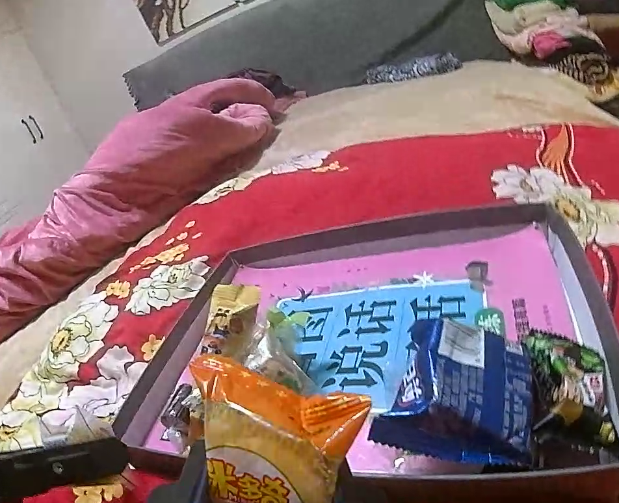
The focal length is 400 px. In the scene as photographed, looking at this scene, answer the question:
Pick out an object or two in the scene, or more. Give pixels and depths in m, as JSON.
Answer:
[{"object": "orange bag", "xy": [266, 479], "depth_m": 0.085}]

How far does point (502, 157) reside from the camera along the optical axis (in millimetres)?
468

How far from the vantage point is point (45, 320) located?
1.992ft

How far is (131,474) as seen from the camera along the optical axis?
205mm

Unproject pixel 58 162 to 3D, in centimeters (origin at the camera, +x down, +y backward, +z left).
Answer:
(-74.1, -241.9, 173.6)

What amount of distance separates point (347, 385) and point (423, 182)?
0.31 metres

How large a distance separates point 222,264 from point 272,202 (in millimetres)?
200

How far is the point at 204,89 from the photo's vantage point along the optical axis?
1.20 meters

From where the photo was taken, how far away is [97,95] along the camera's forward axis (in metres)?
2.42

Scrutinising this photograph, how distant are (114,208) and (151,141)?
16.3 centimetres

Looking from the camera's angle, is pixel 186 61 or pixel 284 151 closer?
pixel 284 151

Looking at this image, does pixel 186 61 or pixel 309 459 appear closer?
pixel 309 459

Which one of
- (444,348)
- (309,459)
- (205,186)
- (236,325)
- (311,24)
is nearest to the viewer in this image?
(309,459)

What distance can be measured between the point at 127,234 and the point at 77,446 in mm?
675

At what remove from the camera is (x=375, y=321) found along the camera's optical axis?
0.27m

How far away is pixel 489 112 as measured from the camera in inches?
28.69

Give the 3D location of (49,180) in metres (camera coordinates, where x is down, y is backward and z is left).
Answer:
(-0.595, -2.325, 1.751)

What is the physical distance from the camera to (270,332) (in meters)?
0.22
